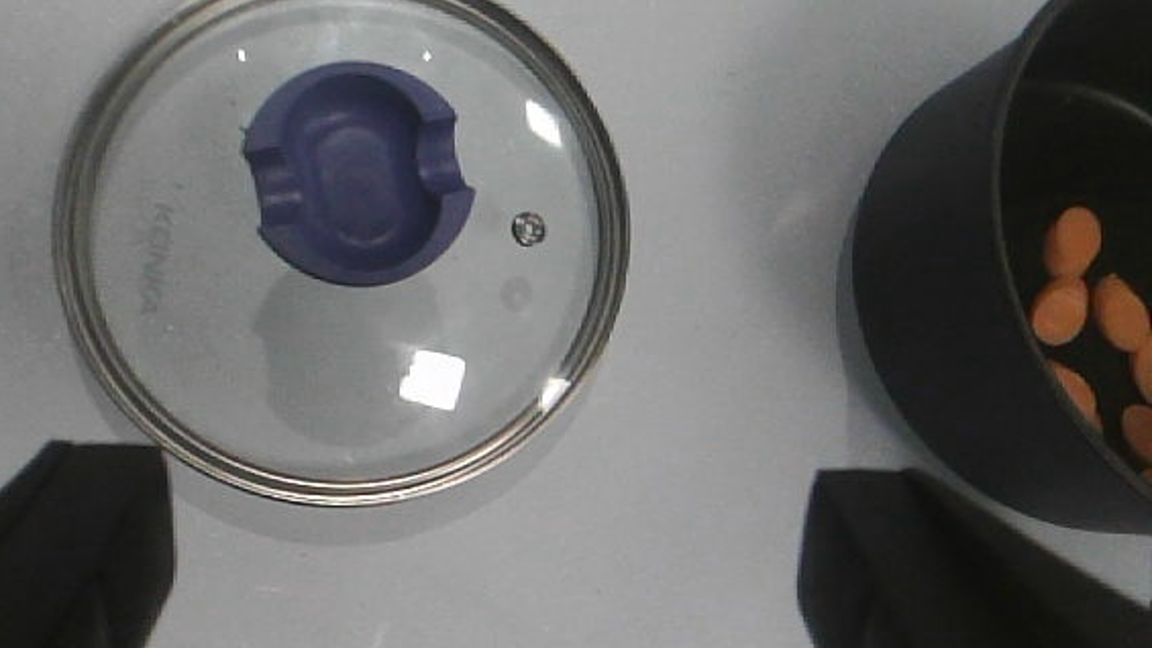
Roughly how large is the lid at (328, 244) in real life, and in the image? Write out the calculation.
True size ≈ 17.4 cm
Opposite edges: (144, 429), (536, 37)
Size in the image = √((536 - 144)² + (429 - 37)²) = 554 px
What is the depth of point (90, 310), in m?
0.293
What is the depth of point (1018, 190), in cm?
35.2
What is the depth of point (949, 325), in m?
0.276
